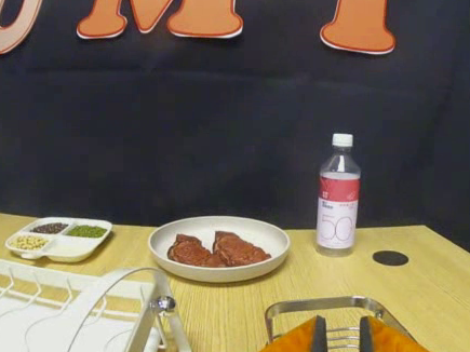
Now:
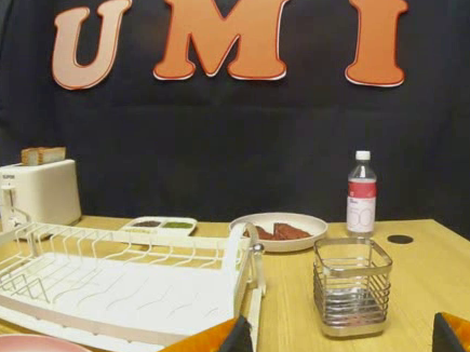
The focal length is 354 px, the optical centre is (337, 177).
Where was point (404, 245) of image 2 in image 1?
[397, 268]
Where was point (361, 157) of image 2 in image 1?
[339, 142]
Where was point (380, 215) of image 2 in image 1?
[361, 222]
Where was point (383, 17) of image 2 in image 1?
out of view
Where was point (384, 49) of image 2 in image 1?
[371, 8]
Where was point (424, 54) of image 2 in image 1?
[420, 19]
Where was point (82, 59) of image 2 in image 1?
[5, 20]
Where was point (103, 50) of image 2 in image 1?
[26, 7]
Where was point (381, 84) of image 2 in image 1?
[366, 51]
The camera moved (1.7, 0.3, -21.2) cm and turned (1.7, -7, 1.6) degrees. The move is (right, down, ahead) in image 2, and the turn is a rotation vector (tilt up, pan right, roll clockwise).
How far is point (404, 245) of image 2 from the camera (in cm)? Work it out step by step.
Match in image 1: (397, 268)
Lens distortion: too large to triangulate
Depth ~ 64.0 cm
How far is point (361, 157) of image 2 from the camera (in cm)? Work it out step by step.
Match in image 1: (339, 142)
Lens distortion: too large to triangulate
Depth ~ 69.7 cm
